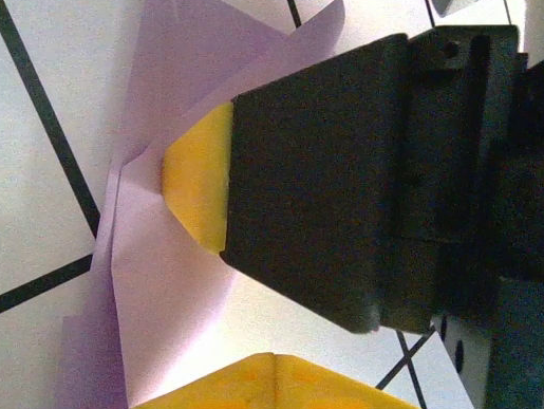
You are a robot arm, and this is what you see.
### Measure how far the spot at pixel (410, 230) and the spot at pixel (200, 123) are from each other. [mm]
About 53 millimeters.

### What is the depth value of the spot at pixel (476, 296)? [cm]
The depth is 7.1 centimeters.

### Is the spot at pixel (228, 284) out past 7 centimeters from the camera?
yes

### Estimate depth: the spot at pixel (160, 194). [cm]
It's roughly 12.3 centimeters from the lens.

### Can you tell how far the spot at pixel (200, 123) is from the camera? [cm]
Maybe 9.9 centimeters.

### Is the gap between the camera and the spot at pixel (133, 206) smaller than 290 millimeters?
yes

